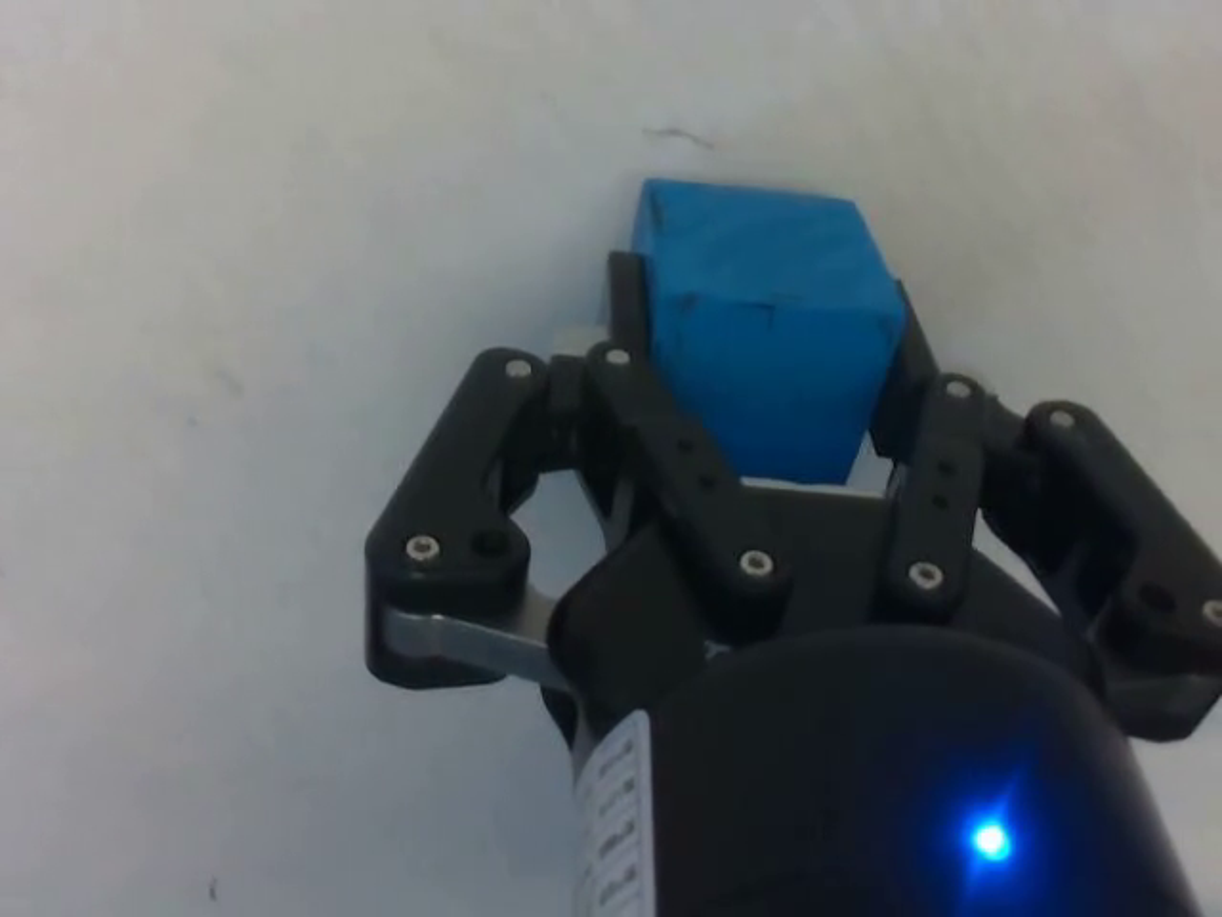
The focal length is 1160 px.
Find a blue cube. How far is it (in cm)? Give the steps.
Location: (768, 318)
Endpoints: (649, 322), (896, 348)
Apparent size = √((896 - 649)² + (348 - 322)²) = 248 px
Real size ≈ 4.6 cm
Distance = focal length · real size / apparent size = 1160 · 4.6 / 248 = 21.5 cm
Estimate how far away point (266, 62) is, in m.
0.251
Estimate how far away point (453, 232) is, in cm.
27.8
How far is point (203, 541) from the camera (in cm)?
33.4
